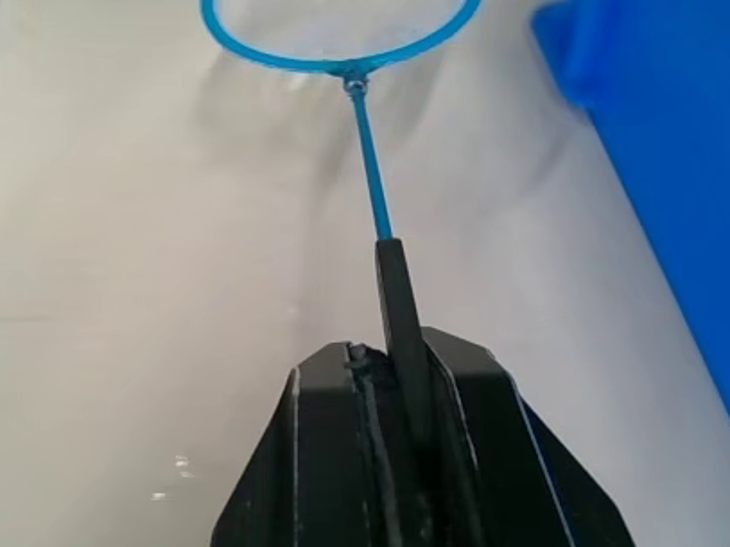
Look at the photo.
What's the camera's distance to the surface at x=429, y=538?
2.5 inches.
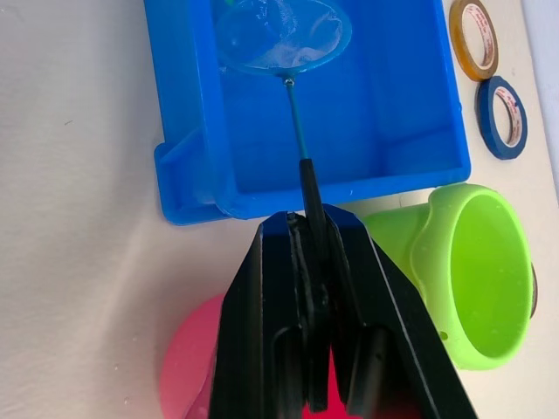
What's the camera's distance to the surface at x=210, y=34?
6.1 inches.
